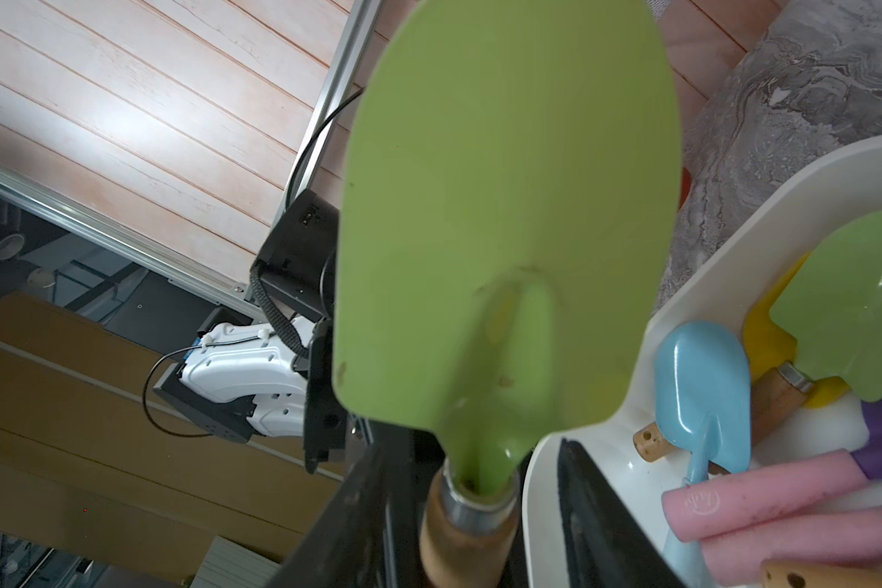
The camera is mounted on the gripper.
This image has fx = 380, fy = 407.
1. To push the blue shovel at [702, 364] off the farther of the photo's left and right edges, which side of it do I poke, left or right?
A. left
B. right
B.
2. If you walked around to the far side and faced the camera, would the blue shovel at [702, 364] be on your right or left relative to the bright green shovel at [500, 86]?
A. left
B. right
A.
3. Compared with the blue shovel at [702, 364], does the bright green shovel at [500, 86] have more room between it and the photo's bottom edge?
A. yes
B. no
A.
